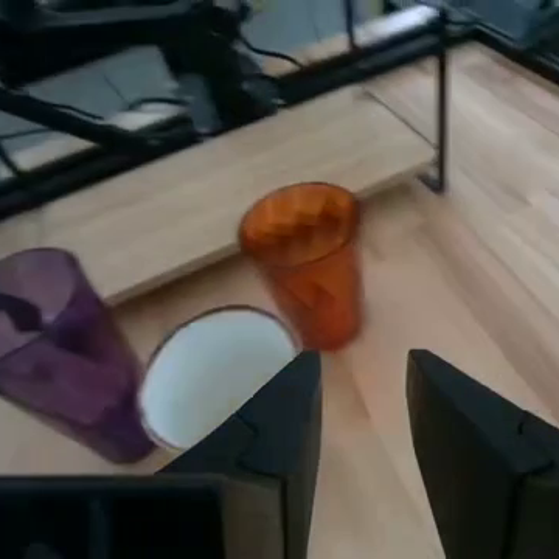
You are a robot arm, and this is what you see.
Question: Imagine showing someone this image flipped left-to-right; which object would they see farther right, the purple cup seen at <41, 350> or the mug seen at <211, 381>?
a: the purple cup
b: the mug
Answer: a

Question: To close the horizontal gap between the purple cup seen at <41, 350> and the gripper by moving only the purple cup seen at <41, 350>, should it be shifted left or right?
a: right
b: left
Answer: a

